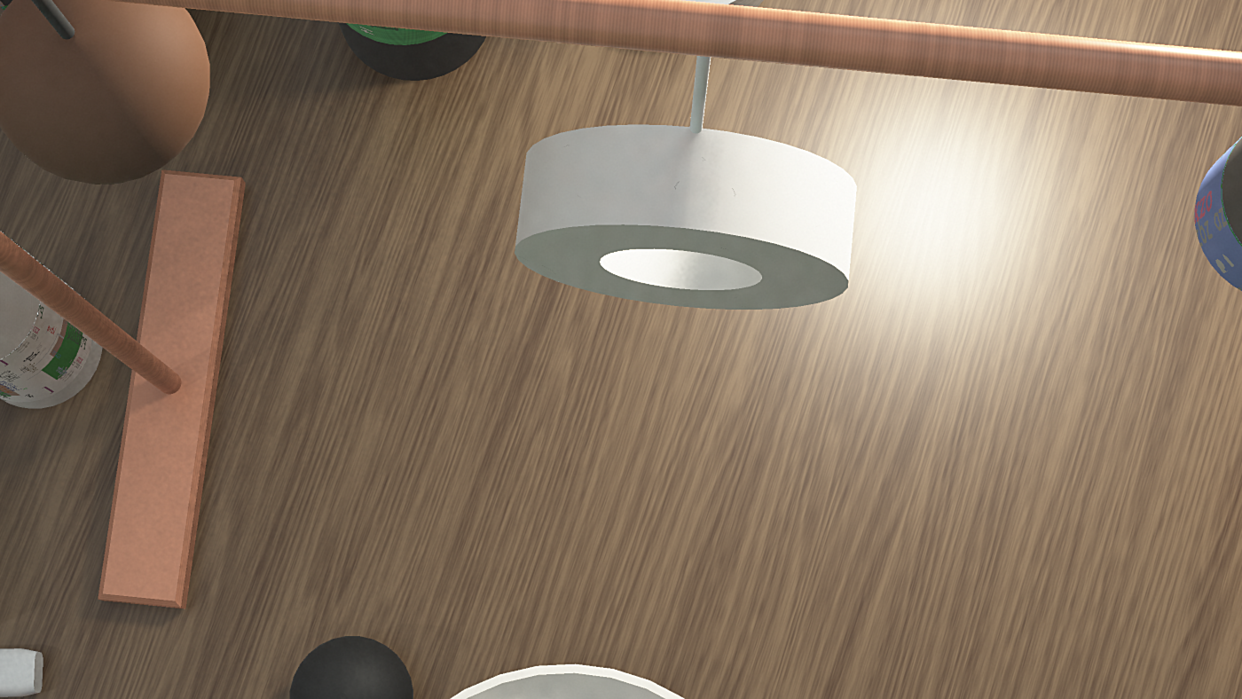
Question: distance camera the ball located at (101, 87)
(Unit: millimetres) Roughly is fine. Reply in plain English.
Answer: The distance from the camera to the ball located at (101, 87) comes out to 345 millimeters.

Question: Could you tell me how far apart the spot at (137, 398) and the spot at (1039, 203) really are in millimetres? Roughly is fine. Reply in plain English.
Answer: The direct distance between the spot at (137, 398) and the spot at (1039, 203) works out to 342 millimeters.

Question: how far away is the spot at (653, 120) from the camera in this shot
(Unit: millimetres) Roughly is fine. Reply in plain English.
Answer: Measured from the camera, the spot at (653, 120) is 754 millimeters away.

